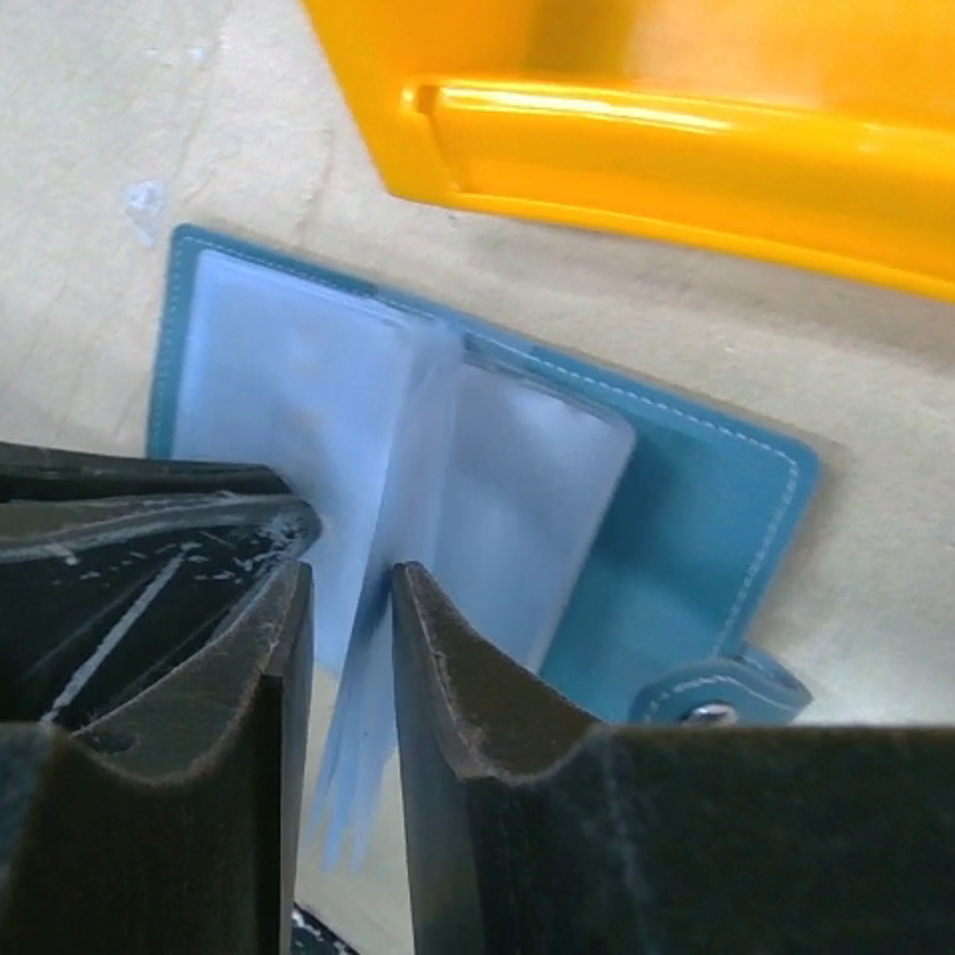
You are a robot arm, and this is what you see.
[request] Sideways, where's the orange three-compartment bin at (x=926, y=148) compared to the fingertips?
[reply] Right by 7.1 centimeters.
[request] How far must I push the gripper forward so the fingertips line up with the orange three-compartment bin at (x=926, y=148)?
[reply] 1.6 centimeters.
